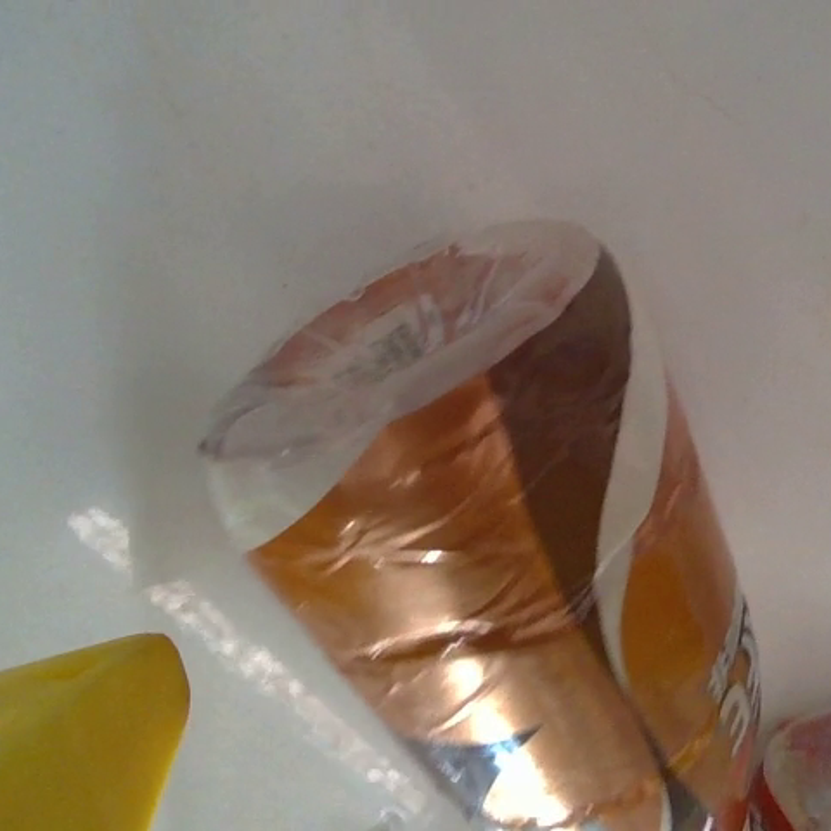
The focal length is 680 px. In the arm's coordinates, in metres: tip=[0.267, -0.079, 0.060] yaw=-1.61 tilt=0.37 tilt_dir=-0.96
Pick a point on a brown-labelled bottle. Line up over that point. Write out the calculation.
Brown-labelled bottle: at (511, 570)
Where the gripper would land: (523, 667)
Gap right in the image ≈ -0.004 m
Gap up in the image ≈ 0.020 m
Image right, in the arm's axes = (cos(yaw), sin(yaw)) = (cos(-1.61), sin(-1.61)) = (-0.039, -0.999)
Image up, in the arm's axes = (-sin(yaw), cos(yaw)) = (0.999, -0.039)
Move = gap right × image right + gap up × image up = -0.004 × (-0.039, -0.999) + 0.020 × (0.999, -0.039) = (0.020, 0.003) m
New position = tip + move = (0.267, -0.079) + (0.020, 0.003) = (0.287, -0.076) m
Distance to move = √(0.020² + 0.003²) = 0.02022 m
Lined up before moving (within 0.02 m)? 0.02022 ≥ 0.02, so no
